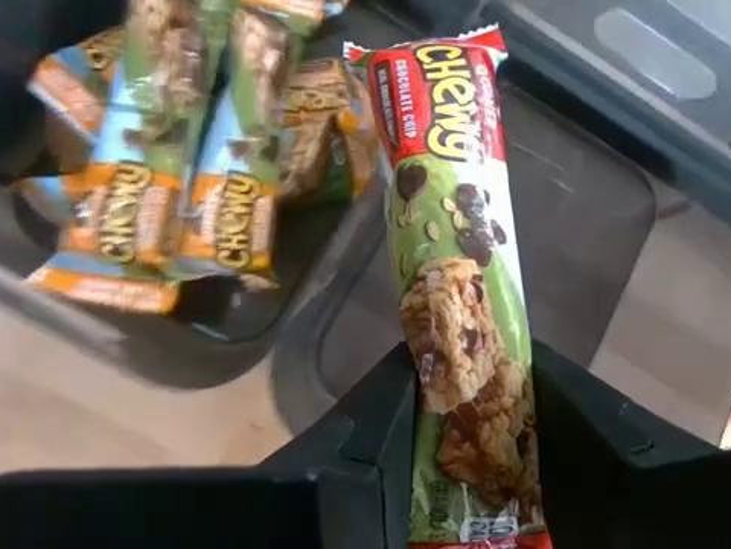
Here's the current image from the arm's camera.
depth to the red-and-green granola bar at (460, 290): 9.0 centimetres
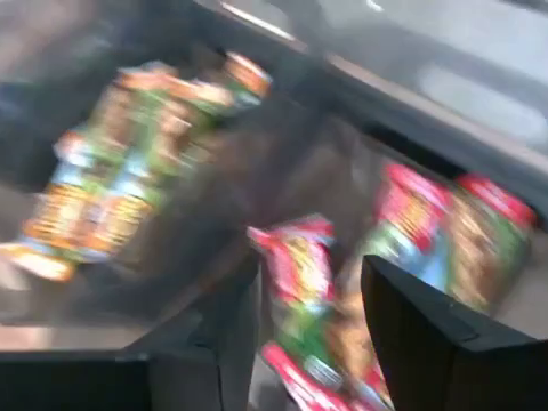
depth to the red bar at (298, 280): 18.4 centimetres
